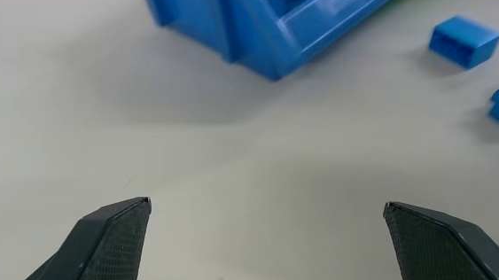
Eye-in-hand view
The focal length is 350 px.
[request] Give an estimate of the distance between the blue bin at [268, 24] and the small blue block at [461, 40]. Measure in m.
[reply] 0.118 m
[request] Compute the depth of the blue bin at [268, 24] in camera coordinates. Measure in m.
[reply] 0.190 m
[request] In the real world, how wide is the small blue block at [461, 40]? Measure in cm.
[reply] 3.7 cm
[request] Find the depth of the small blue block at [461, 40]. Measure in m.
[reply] 0.206 m
